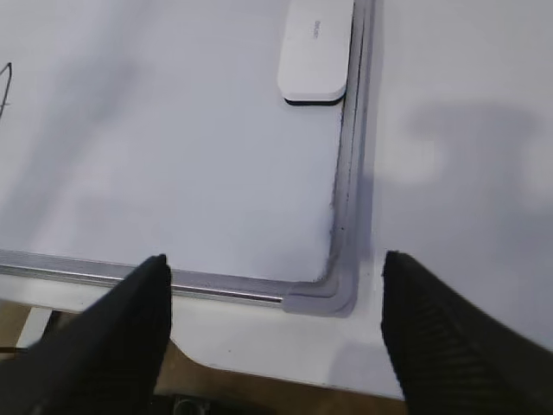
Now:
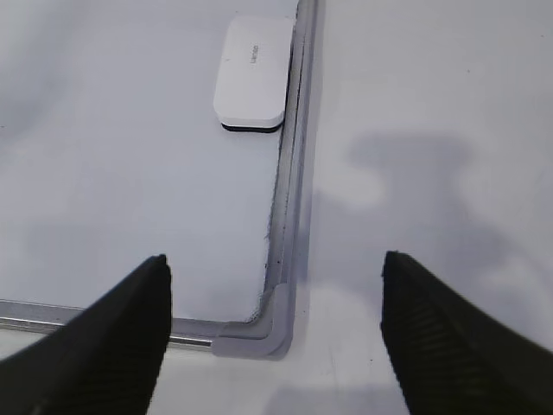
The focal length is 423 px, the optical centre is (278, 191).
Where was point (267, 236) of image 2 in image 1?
[331, 203]
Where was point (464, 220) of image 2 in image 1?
[533, 187]
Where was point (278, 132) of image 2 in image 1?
[340, 105]
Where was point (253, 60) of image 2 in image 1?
[315, 36]
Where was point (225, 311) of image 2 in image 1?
[294, 272]
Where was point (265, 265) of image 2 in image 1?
[330, 231]
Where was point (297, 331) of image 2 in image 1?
[362, 292]
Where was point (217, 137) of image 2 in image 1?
[281, 112]
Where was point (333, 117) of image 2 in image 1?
[395, 87]
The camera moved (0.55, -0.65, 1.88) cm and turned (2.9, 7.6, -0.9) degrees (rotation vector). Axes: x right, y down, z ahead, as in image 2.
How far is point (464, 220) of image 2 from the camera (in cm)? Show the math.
Match in image 1: (533, 187)
Lens distortion: small
Without the rotation = (533, 187) rotated by (-2.9, -7.6, 0.9) degrees = (462, 211)
Parallax in y = 211 - 220 = -9 px, too small to triangulate
Estimated depth ≈ 34.1 cm
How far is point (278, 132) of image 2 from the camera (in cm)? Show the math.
Match in image 1: (340, 105)
Lens distortion: small
Without the rotation = (340, 105) rotated by (-2.9, -7.6, 0.9) degrees = (284, 128)
Parallax in x = 284 - 278 = 6 px, too small to triangulate
Estimated depth ≈ 37.6 cm
